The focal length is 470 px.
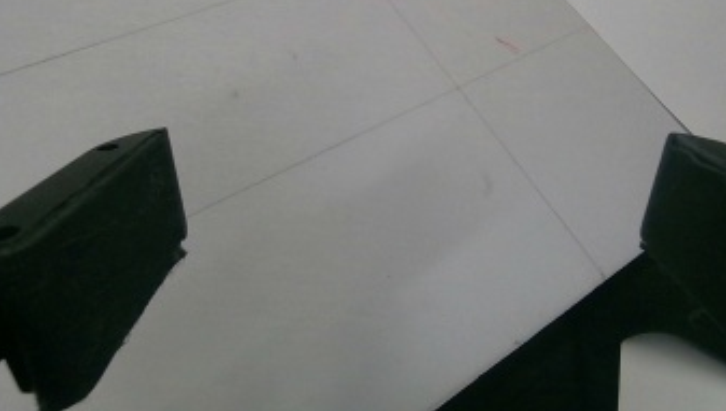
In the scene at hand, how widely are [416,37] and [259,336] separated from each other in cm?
15.7

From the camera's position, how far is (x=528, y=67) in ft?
0.759

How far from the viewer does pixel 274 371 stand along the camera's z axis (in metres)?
0.164

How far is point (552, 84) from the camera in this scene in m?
0.229

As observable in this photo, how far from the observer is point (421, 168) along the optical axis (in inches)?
7.94

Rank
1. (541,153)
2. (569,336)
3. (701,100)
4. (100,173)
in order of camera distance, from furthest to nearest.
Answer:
(701,100) → (541,153) → (569,336) → (100,173)

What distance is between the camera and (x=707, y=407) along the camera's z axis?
8.04 inches

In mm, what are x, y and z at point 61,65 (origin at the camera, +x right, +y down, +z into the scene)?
(-127, -59, 198)

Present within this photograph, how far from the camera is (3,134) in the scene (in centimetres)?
18.4

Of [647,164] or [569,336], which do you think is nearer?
[569,336]

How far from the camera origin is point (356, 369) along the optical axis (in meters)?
0.168

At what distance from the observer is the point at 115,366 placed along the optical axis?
159 mm

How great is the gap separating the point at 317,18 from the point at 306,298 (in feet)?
0.445

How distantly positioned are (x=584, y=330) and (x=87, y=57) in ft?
0.796

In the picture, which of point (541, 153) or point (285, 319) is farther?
point (541, 153)

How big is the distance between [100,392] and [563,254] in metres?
0.178

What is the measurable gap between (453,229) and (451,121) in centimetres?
5.3

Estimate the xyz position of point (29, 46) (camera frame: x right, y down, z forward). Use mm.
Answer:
(-141, -68, 200)

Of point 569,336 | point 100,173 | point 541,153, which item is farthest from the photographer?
point 541,153

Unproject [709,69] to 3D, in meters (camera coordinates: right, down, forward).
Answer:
(0.192, -0.075, 0.247)

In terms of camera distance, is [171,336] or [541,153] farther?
[541,153]

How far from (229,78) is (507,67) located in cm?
13.4

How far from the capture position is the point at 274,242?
18.2cm
